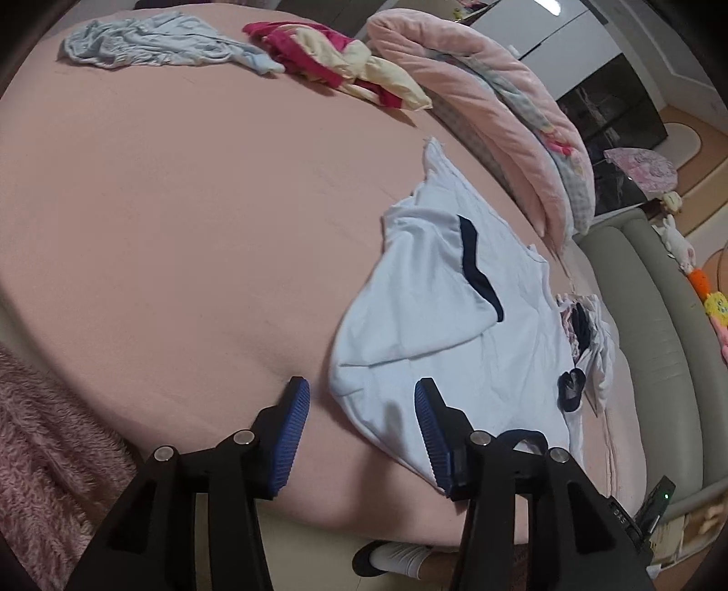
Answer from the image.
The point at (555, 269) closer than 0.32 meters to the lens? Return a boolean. False
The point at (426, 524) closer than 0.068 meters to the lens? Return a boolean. False
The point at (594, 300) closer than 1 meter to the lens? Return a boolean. True
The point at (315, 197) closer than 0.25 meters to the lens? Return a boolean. True
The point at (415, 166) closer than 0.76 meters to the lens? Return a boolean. True
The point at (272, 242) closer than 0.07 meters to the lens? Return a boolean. False
